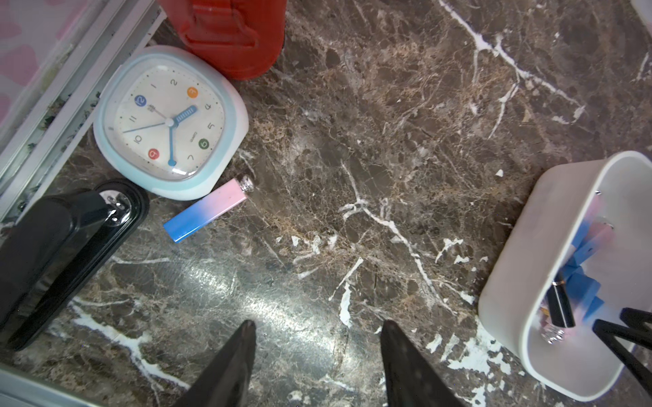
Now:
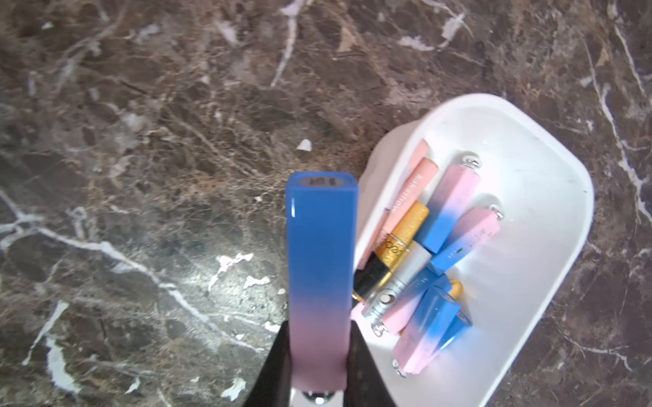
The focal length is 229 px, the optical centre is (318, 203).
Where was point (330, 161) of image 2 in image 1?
[511, 183]
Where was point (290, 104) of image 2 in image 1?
[496, 149]
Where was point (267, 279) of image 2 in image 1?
[467, 258]
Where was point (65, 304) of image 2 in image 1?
[361, 260]
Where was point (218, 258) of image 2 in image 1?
[444, 240]
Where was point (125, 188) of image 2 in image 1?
[409, 189]
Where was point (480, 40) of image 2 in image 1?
[592, 120]
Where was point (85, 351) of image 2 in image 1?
[362, 296]
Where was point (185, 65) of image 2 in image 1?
[451, 124]
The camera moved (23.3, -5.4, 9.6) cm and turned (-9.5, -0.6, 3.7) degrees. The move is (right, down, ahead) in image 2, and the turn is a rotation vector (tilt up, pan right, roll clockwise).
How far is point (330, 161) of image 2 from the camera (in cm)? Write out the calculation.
Same point in image 1: (511, 183)
Lens distortion: small
Corrected for the turn = (511, 183) rotated by (9.5, 0.6, -3.7) degrees = (519, 130)
Shift in x = 519 - 330 = 189 px
Pixels from centre = 519 - 318 = 201 px
Depth = (focal length × move right - pixels from centre × move ahead) / shift = (229 × 23.3 - 201 × 9.6) / 189 = (5335.7 - 1929.6) / 189 = 3406.1 / 189 = 18.0 cm
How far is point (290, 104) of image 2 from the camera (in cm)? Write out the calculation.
Same point in image 1: (496, 149)
Lens distortion: small, but non-square pixels can throw off triangulation
Depth ≈ 16.4 cm
